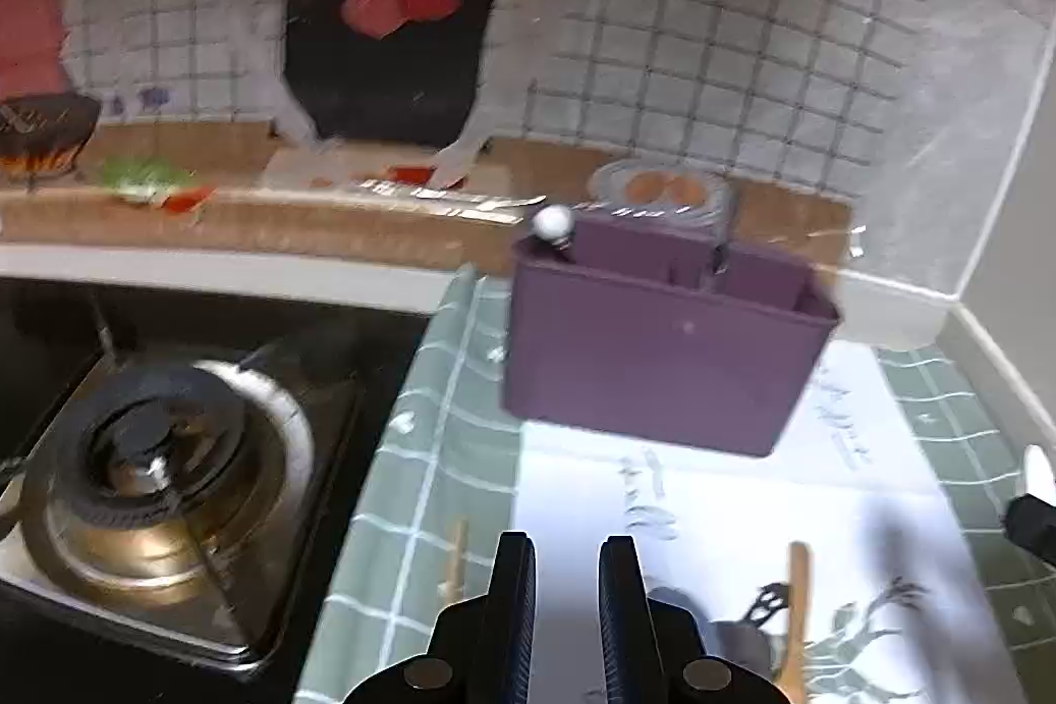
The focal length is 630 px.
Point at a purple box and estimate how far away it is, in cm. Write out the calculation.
Position in the image: (630, 335)
Opposite edges: (511, 306), (817, 358)
Apparent span = sqrt((817 - 511)**2 + (358 - 306)**2) = 310 px
Physical span ~ 17.6 cm
Distance from the camera = focal length * physical span / apparent span = 630 * 17.6 / 310 = 35.8 cm
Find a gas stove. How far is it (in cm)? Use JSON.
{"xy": [42, 524], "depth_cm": 24.6}
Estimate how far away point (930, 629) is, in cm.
29.5
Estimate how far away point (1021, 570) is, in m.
0.330
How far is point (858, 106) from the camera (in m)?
0.424
